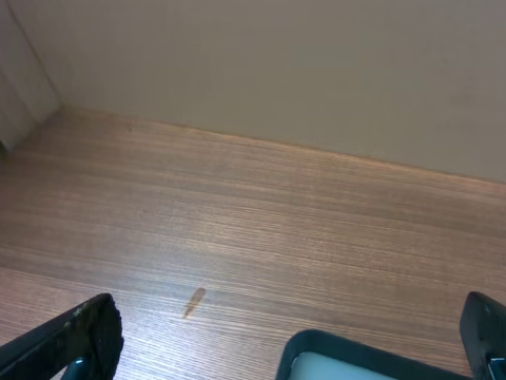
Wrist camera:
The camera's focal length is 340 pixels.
How much do I need to move up or down, in my own frame, to center the gripper on the grey tray @ column 374, row 359, in centimeters? A rough figure will do. Spell it out.
down nineteen centimetres
sideways offset the grey tray @ column 374, row 359 vs gripper
Measure in centimeters. A rough figure will do. Spell it out.
right seven centimetres
What is the projected distance from the fingertips to the grey tray @ column 374, row 359 along the approach direction, in centimeters? A rough figure will do. Spell it out.
thirteen centimetres
